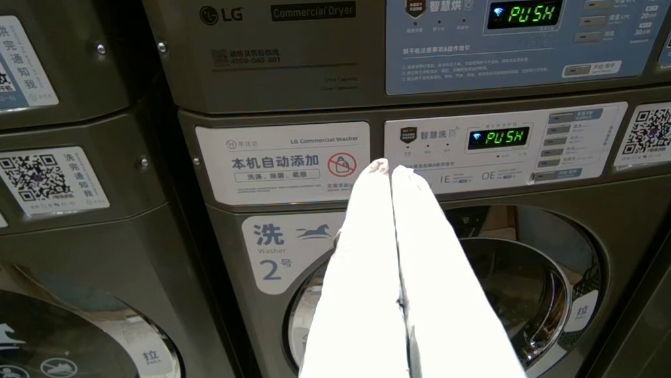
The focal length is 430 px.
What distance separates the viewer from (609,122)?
0.480m

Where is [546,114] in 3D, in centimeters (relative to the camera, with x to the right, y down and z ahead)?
(23.1, -8.1, 46.5)

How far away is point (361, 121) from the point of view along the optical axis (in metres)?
0.458

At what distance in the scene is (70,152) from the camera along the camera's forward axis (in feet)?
1.551

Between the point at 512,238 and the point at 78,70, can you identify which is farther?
the point at 512,238

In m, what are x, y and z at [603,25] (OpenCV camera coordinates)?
(0.259, -0.158, 0.411)

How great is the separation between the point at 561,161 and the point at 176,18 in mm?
444

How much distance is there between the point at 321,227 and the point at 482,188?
20.4 cm

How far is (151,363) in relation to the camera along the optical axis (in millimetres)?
705

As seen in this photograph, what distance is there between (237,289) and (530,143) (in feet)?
1.447

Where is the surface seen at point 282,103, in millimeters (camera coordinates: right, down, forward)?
(-53, -87, 442)

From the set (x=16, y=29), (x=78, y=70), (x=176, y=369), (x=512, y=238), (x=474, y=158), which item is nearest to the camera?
(x=16, y=29)

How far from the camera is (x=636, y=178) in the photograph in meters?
0.541

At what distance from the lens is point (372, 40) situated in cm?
40.6

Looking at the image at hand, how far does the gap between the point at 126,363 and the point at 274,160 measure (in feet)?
1.574

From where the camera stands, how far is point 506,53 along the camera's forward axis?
1.377 ft

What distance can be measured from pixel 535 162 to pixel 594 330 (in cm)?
45.4

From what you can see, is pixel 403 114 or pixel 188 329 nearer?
pixel 403 114

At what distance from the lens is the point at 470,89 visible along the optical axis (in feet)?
1.449

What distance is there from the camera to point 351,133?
0.465m

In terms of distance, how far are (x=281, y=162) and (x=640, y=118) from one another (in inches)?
16.42

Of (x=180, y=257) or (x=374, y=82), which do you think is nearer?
(x=374, y=82)

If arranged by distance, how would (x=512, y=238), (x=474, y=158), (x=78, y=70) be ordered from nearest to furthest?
(x=78, y=70) < (x=474, y=158) < (x=512, y=238)
